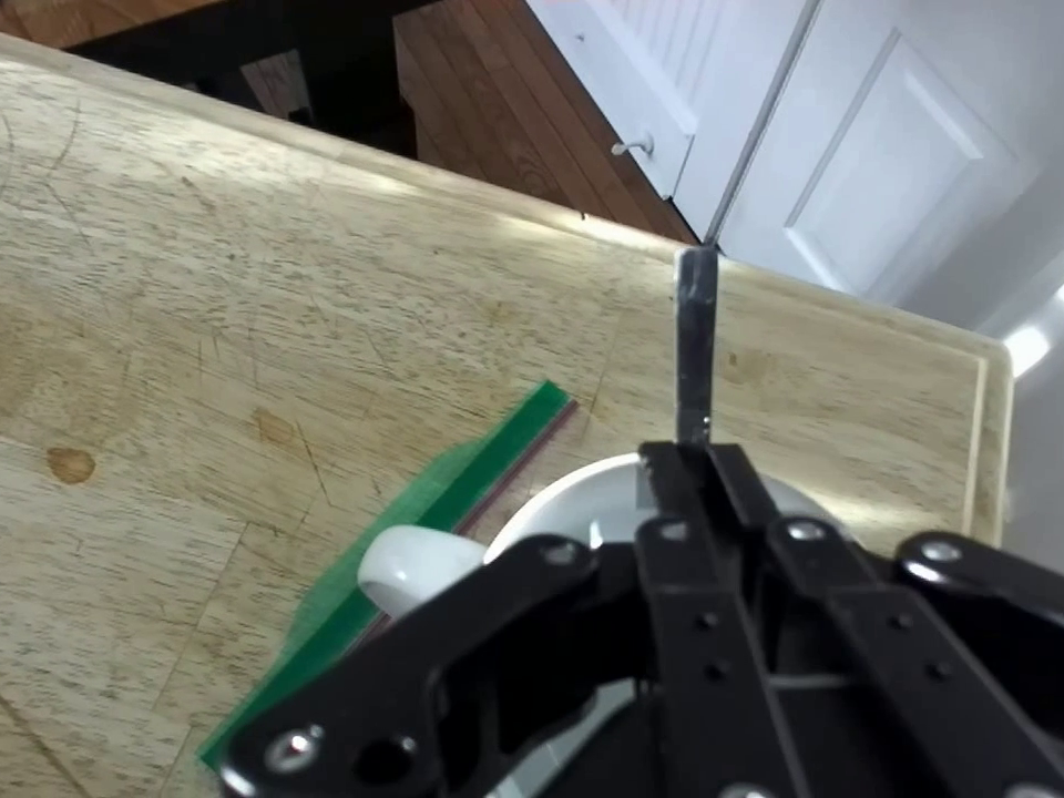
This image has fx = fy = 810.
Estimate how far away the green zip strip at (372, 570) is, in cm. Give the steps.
Physical span ≈ 16.5 cm
Opposite edges: (199, 755), (549, 382)
Apparent span = √((549 − 199)² + (755 − 382)²) = 511 px
Depth = focal length × physical span ÷ apparent span = 810 × 16.5 ÷ 511 = 26.2 cm
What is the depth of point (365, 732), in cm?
8.7
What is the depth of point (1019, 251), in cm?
93.6
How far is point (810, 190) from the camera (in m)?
1.21
